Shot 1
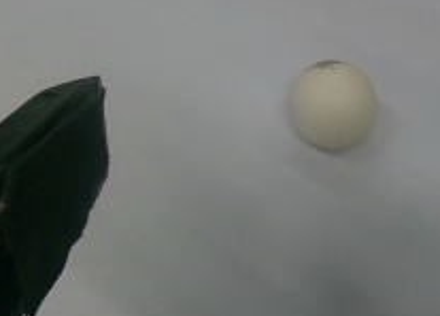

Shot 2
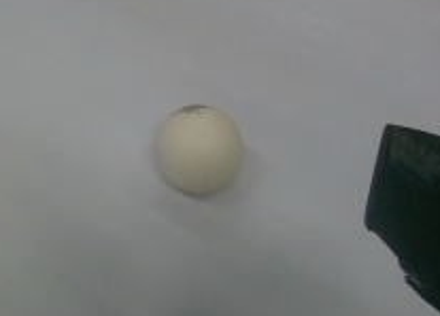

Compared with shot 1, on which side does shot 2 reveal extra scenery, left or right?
right
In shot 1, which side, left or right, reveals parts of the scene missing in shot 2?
left
